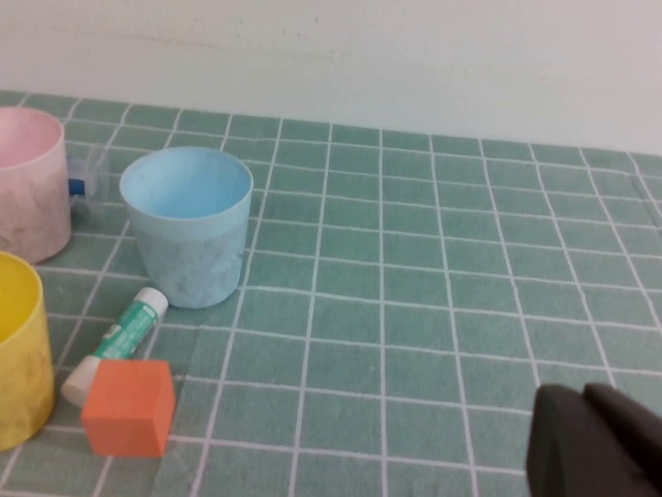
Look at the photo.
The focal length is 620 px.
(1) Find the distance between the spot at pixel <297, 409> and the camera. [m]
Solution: 0.367
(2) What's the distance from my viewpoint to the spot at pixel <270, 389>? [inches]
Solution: 14.8
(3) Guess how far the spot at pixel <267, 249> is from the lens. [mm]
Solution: 475
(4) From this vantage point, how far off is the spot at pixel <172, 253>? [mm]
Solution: 374
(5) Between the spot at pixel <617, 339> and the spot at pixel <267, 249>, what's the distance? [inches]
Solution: 10.1
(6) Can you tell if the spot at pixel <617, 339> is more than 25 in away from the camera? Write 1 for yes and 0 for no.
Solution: 0
